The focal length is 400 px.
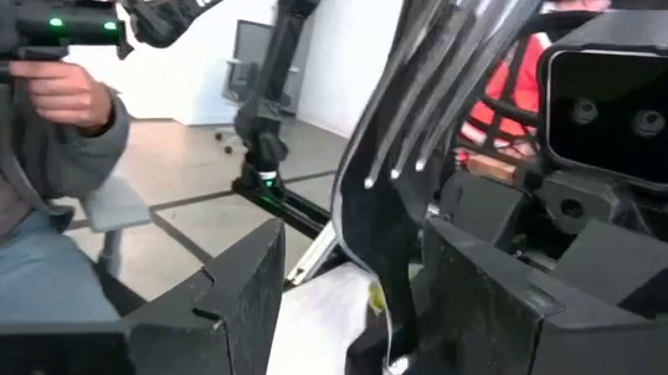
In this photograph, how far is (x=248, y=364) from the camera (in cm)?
7.4

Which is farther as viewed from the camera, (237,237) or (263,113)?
(237,237)

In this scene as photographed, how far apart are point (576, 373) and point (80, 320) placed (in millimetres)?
681

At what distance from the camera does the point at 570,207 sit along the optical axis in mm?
133

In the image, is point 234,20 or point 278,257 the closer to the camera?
point 278,257

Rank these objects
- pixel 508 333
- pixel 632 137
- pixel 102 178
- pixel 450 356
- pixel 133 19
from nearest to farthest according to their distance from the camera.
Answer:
pixel 508 333
pixel 450 356
pixel 632 137
pixel 133 19
pixel 102 178

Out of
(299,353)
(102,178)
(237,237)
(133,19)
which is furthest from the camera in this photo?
(237,237)

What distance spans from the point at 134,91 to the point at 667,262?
4.020 m

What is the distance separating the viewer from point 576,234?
12.7cm

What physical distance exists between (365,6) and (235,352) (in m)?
4.103

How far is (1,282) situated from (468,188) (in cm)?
72.8

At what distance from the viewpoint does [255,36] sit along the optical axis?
3.729m

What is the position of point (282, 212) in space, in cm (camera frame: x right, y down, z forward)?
(-8.8, 4.3, 69.1)

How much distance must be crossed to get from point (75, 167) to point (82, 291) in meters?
0.200

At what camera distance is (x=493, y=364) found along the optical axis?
7.4 centimetres

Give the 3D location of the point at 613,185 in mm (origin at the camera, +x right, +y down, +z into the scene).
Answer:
(89, -1, 129)

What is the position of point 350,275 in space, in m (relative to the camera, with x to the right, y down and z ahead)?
(0.023, 0.122, 0.571)

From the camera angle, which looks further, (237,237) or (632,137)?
(237,237)

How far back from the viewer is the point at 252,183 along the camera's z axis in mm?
729

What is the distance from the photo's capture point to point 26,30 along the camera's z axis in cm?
44.8

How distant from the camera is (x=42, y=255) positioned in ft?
2.160

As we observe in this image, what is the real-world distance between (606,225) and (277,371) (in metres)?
0.343

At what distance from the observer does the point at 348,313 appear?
1.604ft
